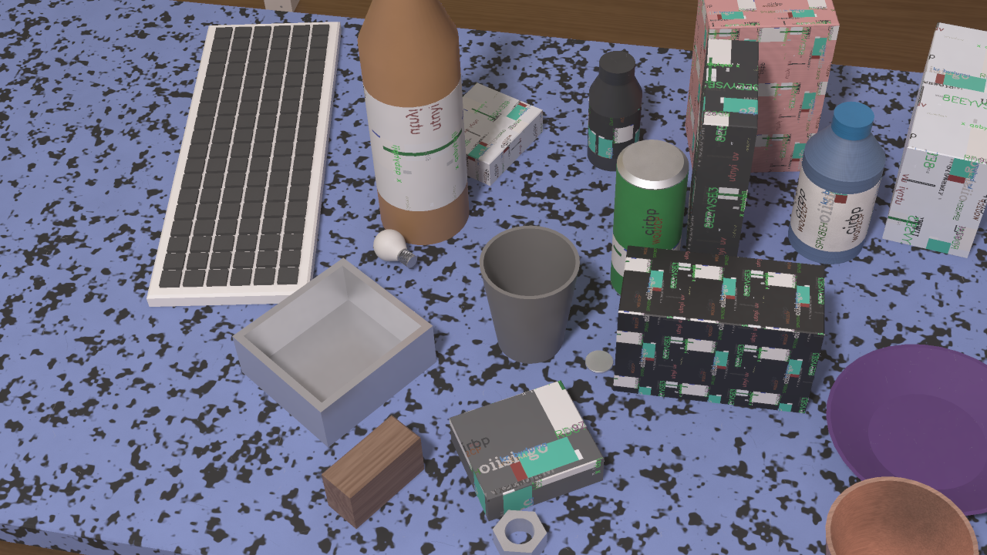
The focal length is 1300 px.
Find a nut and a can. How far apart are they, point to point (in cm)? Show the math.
Nut: at (520, 524), depth ≈ 89.3 cm
Can: at (648, 200), depth ≈ 94.6 cm
Difference in the image plane ≈ 24.5 cm
Depth difference = 94.6 - 89.3 = 5.3 cm
Straight-line distance = √(difference in the image plane² + depth difference²) = √(24.5² + 5.3²) = 25.1 cm
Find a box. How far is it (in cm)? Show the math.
Location: (719, 328)
Edge pixels: (618, 319), (823, 340)
Span in the image = √((823 - 618)² + (340 - 319)²) = 206 px
Real span ≈ 14.2 cm
Depth = focal length × real span / span in the image = 1300 × 14.2 / 206 = 89.6 cm
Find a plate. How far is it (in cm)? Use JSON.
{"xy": [915, 420], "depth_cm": 94.7}
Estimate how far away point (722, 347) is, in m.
0.919
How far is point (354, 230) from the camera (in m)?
1.101
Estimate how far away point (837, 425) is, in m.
0.927
